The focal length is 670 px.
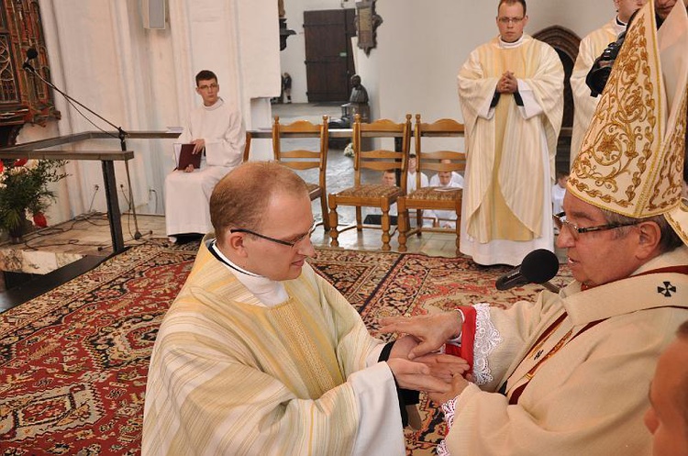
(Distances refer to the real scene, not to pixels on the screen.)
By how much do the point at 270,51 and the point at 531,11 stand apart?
371 centimetres

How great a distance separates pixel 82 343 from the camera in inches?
184

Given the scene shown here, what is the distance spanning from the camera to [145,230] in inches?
319

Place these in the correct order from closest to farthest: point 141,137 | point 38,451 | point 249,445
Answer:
point 249,445 < point 38,451 < point 141,137

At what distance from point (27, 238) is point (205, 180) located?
2192mm

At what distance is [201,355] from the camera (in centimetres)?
177

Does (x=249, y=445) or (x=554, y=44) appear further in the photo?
(x=554, y=44)

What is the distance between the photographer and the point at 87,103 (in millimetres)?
9016

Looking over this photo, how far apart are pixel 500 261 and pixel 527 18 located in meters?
2.15

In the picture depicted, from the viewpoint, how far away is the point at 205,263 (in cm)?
207

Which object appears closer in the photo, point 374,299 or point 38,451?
point 38,451

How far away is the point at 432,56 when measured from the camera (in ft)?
34.5

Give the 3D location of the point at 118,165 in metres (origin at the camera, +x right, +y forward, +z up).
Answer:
(-3.03, 9.04, 0.84)

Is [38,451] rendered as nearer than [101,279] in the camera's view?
Yes

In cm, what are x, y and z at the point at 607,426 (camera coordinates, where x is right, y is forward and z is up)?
(60, 152, -45)

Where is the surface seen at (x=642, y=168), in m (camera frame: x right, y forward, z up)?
(0.74, 1.66, 0.15)

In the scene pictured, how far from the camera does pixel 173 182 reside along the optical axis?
23.7 ft

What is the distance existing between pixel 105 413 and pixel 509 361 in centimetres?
244

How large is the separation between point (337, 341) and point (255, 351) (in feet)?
1.51

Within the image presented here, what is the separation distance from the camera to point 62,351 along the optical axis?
454 cm

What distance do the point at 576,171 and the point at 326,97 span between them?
18.8 m

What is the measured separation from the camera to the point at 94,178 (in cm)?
915

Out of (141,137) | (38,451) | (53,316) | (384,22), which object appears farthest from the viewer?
(384,22)
